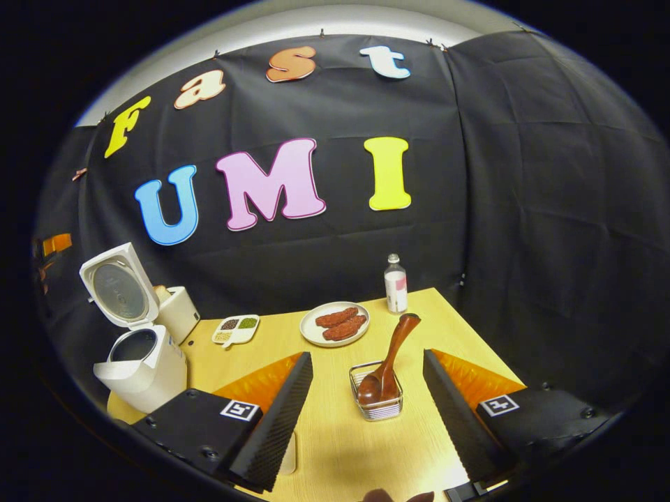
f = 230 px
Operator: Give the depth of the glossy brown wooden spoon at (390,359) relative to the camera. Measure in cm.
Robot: The glossy brown wooden spoon at (390,359) sits about 30.2 centimetres away.
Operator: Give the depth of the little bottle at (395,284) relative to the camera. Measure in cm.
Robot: The little bottle at (395,284) sits about 57.0 centimetres away.
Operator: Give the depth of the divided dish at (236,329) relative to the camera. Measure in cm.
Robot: The divided dish at (236,329) sits about 63.7 centimetres away.
